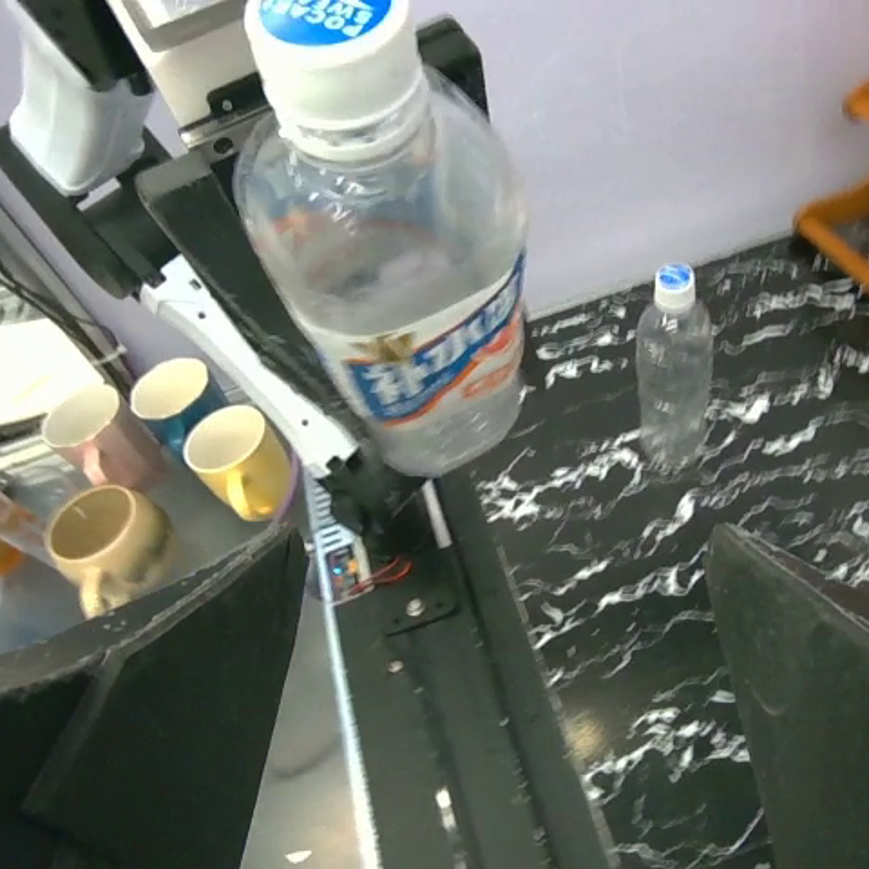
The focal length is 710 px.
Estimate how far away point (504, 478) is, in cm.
72.0
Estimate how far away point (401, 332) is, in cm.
17.2
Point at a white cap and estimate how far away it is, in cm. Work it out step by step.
Position in the image: (674, 290)
Opposite edges: (674, 263), (674, 312)
Span in pixels = 312 − 263 = 49 px
Physical span ≈ 3.8 cm
Depth = focal length × physical span ÷ span in pixels = 710 × 3.8 ÷ 49 = 55.1 cm
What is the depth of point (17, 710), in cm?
6.3
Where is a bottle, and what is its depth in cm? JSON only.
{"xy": [381, 200], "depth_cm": 15.1}
